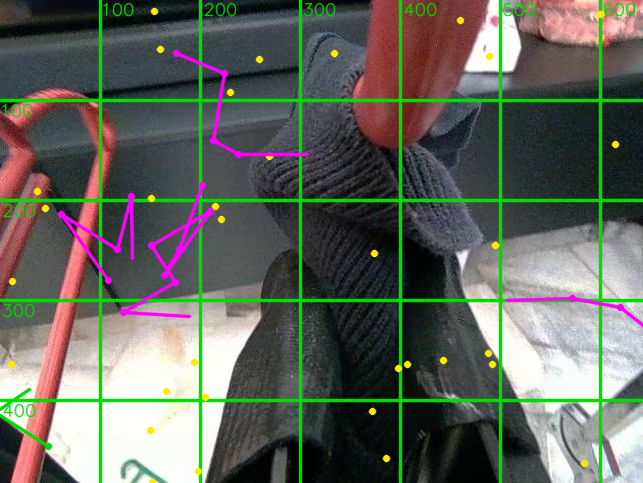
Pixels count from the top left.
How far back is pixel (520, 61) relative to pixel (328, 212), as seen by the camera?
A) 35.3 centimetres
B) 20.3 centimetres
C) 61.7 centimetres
C
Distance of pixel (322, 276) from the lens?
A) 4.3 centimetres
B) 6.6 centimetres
B
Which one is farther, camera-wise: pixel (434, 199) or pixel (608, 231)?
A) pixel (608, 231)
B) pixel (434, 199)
A
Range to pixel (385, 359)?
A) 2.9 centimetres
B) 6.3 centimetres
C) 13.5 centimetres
B
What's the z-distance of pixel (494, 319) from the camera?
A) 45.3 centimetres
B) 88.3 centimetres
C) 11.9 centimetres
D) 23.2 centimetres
B
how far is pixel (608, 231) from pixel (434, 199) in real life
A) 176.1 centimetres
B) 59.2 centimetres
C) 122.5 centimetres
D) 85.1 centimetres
C
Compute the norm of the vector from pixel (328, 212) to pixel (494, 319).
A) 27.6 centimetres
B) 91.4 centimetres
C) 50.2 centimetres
B
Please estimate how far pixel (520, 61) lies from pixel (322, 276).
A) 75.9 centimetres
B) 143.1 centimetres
A
